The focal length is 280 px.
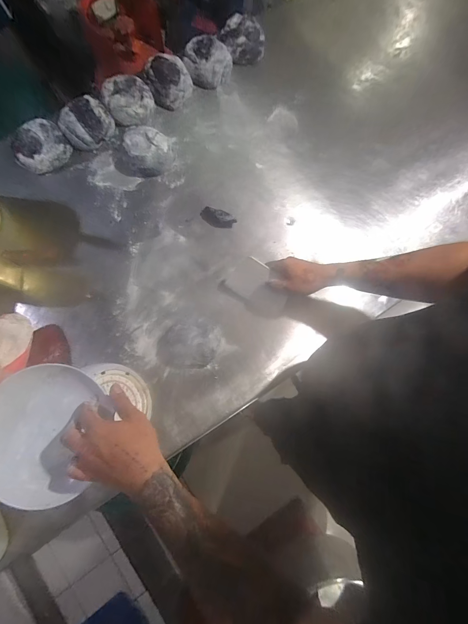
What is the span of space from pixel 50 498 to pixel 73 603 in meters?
1.240

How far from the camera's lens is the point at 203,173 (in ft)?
2.275

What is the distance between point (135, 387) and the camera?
0.567 m

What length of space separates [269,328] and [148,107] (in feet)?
2.042

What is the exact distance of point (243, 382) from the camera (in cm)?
61.0

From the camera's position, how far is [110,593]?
47.17 inches

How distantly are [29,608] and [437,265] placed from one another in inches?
69.81

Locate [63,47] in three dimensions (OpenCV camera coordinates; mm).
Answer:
(-725, -1127, 1213)

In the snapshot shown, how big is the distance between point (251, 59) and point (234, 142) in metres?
0.248

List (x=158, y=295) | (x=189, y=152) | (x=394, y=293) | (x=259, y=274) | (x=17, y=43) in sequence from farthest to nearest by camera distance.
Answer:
1. (x=17, y=43)
2. (x=189, y=152)
3. (x=158, y=295)
4. (x=259, y=274)
5. (x=394, y=293)

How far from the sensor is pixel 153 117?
71.9 cm

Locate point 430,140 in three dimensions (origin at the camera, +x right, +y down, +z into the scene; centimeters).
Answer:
(50.0, -43.8, 72.6)

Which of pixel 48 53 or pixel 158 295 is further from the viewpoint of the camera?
pixel 48 53

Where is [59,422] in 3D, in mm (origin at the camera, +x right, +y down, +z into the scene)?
(-267, 170, 437)

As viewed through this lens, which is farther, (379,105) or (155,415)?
(379,105)

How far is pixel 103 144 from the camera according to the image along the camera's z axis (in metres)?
0.704

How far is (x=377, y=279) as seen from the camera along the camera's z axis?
484 mm

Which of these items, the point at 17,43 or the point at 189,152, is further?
the point at 17,43

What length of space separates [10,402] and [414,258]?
0.659 metres

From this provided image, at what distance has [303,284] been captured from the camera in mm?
538

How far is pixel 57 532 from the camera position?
0.581 metres

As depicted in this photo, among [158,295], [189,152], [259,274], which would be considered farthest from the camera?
[189,152]

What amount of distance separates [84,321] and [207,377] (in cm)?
29.7
